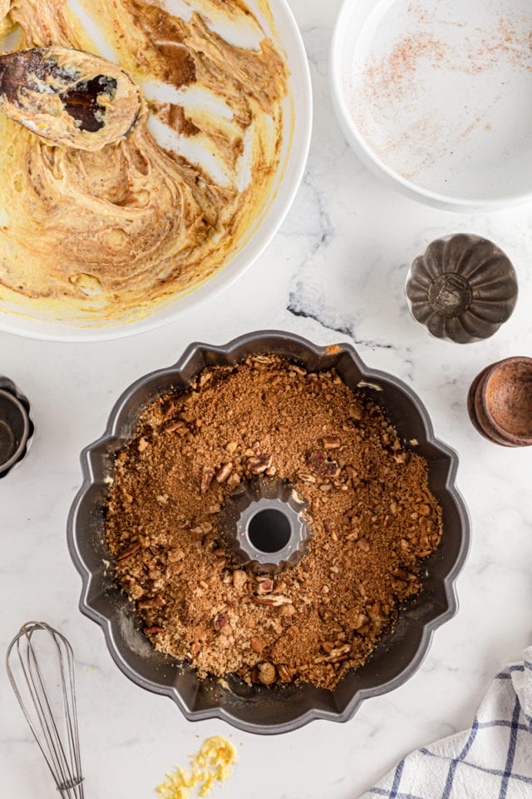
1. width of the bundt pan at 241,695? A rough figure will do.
I'd put it at 10in.
